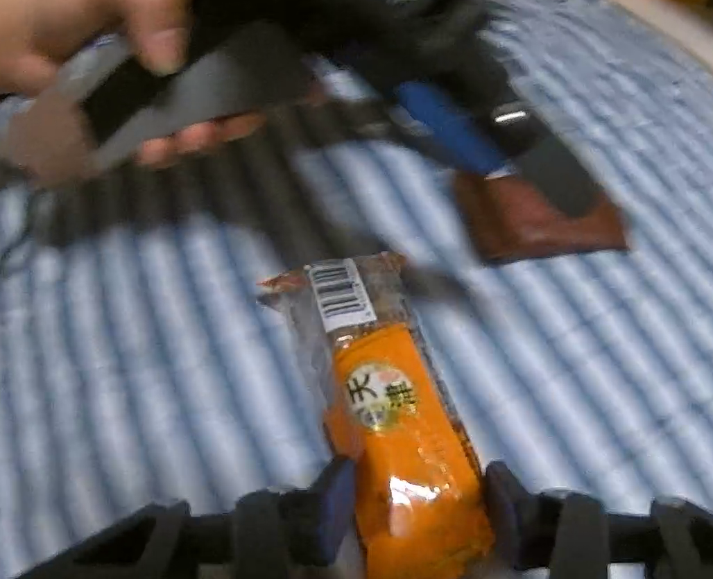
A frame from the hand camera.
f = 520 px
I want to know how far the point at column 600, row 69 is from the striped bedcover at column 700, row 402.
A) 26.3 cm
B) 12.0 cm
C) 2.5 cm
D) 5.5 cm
A

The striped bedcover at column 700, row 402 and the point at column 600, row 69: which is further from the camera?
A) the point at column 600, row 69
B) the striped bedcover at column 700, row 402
A

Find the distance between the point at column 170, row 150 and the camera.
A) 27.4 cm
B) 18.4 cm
B

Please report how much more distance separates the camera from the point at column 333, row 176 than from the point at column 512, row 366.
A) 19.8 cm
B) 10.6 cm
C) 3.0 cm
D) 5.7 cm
D

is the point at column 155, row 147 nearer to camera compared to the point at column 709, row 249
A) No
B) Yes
B

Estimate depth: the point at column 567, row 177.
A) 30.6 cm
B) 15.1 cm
B

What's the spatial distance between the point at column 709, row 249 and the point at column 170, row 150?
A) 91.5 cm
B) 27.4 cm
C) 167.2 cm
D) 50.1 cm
B

